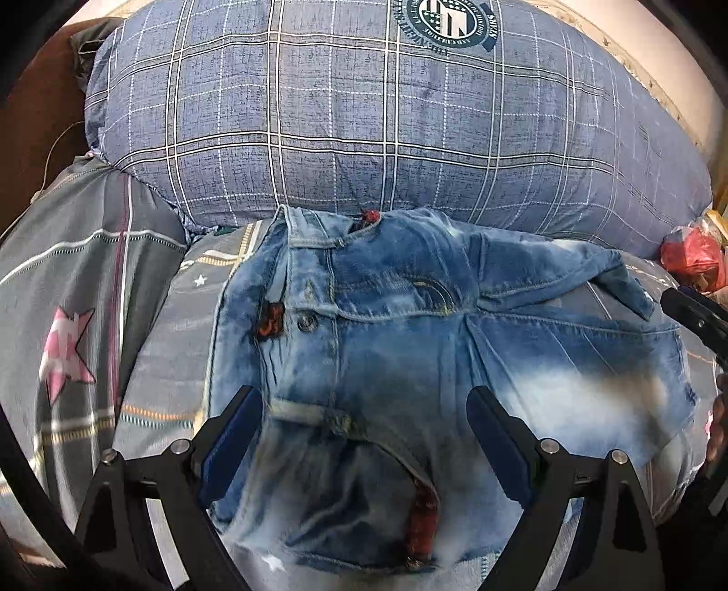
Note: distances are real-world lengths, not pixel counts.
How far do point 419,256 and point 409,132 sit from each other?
7.83 inches

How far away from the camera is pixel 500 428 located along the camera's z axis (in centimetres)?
7.9

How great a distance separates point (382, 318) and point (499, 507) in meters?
0.17

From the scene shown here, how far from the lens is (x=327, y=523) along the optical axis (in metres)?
0.13

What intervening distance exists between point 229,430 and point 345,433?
0.10 m

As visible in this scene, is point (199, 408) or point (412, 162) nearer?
point (199, 408)

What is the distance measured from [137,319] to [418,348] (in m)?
0.27

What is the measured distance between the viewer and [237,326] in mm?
209

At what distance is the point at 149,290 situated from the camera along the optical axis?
23.4cm

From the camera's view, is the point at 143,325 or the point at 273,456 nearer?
the point at 273,456

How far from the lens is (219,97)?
25.0 centimetres

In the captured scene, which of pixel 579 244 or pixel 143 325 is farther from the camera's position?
pixel 579 244

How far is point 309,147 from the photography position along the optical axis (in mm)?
310

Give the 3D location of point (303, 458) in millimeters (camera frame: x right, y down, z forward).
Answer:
(-37, 92, 153)

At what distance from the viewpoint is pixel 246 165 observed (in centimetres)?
31.0

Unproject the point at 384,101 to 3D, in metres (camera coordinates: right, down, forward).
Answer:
(0.028, -0.272, 0.289)

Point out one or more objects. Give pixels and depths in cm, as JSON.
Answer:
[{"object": "big checked pillow", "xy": [364, 113], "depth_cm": 29.6}]

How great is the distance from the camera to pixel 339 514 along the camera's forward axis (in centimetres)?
13.4
